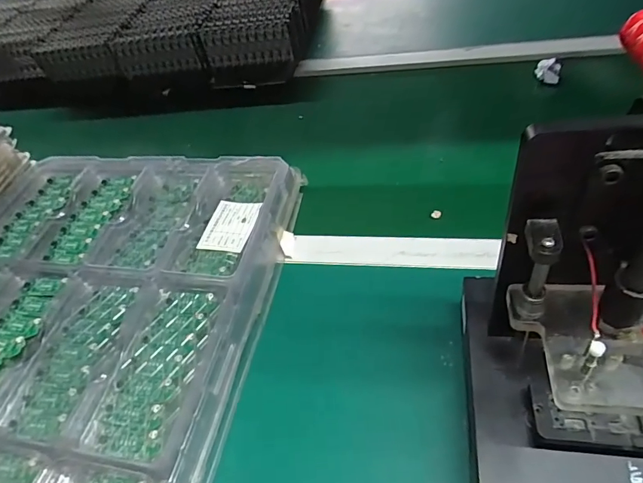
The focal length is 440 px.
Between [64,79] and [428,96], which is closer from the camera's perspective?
[428,96]

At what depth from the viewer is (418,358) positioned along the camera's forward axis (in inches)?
16.09

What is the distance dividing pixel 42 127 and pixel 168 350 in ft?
2.268

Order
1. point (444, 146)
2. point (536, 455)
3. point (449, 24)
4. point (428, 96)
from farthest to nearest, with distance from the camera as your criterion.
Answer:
point (449, 24) → point (428, 96) → point (444, 146) → point (536, 455)

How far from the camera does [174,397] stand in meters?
0.389

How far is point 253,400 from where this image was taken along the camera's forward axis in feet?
1.398

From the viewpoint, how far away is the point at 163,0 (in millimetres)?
908

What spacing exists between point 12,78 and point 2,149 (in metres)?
0.354

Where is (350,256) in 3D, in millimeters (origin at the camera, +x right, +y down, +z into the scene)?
(32, 16, 489)

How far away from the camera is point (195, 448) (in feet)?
1.163

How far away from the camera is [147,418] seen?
0.380 meters

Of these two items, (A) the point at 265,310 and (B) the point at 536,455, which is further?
(A) the point at 265,310

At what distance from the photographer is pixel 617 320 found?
0.248 m

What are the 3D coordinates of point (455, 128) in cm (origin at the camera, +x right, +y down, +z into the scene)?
(19.0, -16.0, 62.9)

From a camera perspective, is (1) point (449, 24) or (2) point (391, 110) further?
(1) point (449, 24)

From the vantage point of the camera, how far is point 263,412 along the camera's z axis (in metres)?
0.421

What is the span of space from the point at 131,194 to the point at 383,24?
2.026 feet

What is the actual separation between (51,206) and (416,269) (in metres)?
0.488

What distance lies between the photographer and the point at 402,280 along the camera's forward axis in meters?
0.449

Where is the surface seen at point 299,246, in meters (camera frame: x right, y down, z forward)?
(-0.025, 0.006, 0.511)

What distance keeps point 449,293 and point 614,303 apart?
182 mm

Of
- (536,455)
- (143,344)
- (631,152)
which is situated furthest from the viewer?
(143,344)

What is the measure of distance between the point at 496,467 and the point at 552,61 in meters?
0.626
